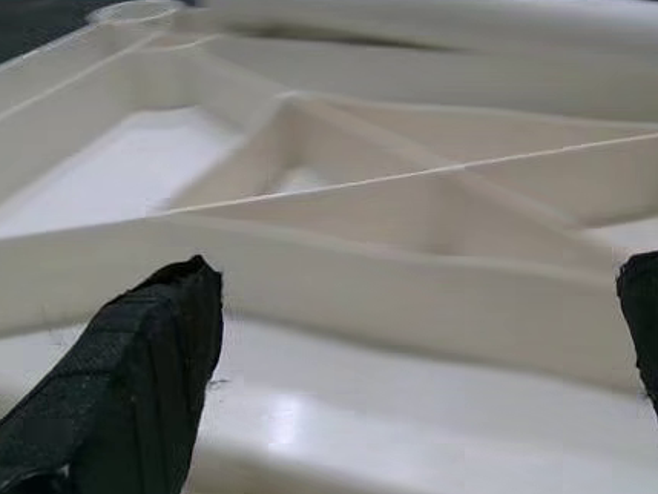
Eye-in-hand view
Q1. Find the real distance, not the image one, between the surface at (x=391, y=450) and the surface at (x=615, y=223). Answer in a sentence.
A1. I'd say 11.8 centimetres.

Q2. Straight-line distance, the surface at (x=186, y=293) to the surface at (x=164, y=327)? Answer in a sentence.
A2. I get 1.0 centimetres.

Q3. What margin of depth does the surface at (x=83, y=97) have over the surface at (x=164, y=327)? Answer in a sentence.
A3. My estimate is 21.1 centimetres.

Q4. Of the two, the surface at (x=186, y=293) and the surface at (x=615, y=223), which one is farther back? Tell me briefly.
A4. The surface at (x=615, y=223), by depth.

Q5. What distance is the surface at (x=352, y=198) from the camera at? Tell me briefly.
A5. Close to 18.7 centimetres.

Q6. Where along the depth axis is the surface at (x=391, y=450), counting from the camera? Tell me briefly.
A6. 14.6 centimetres from the camera.

